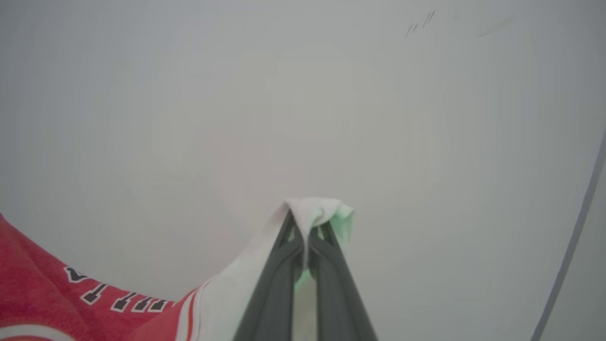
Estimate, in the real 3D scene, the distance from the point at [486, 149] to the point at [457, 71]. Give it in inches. Roughly 5.3 in in a straight line.
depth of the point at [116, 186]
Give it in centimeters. 47.8 cm from the camera.
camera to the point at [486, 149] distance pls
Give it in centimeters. 37.0 cm from the camera.
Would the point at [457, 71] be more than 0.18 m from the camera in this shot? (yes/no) yes
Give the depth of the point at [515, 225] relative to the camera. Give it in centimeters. It's 36.8 cm away.
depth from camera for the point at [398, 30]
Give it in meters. I'd say 0.383 m.
